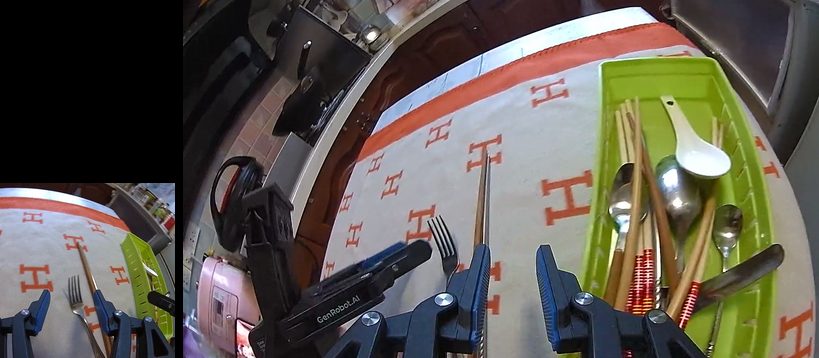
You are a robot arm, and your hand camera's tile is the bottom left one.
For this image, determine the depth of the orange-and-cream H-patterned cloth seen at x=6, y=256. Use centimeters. ~12.8 centimeters
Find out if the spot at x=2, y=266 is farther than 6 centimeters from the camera Yes
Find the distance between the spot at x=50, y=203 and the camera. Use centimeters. ~25.2 centimeters
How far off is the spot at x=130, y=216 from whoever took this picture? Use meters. ~0.706 meters
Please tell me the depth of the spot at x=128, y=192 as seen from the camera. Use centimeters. ~78.3 centimeters
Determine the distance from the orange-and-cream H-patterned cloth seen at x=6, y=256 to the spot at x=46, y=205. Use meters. ~0.195 meters
